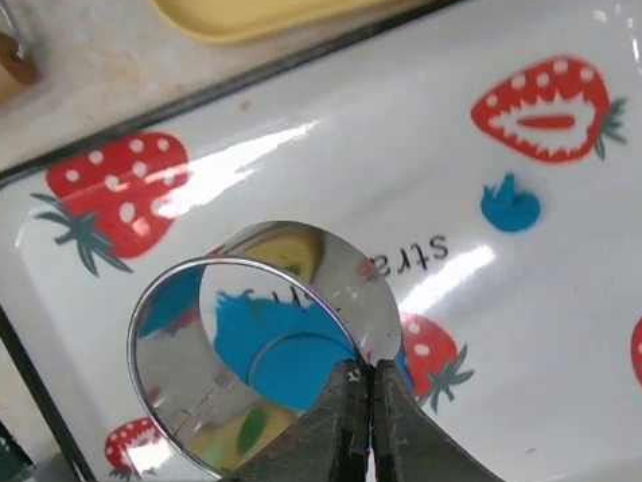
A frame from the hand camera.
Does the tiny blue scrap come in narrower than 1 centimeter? no
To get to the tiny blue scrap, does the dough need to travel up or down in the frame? up
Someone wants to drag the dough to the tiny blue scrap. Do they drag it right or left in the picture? right
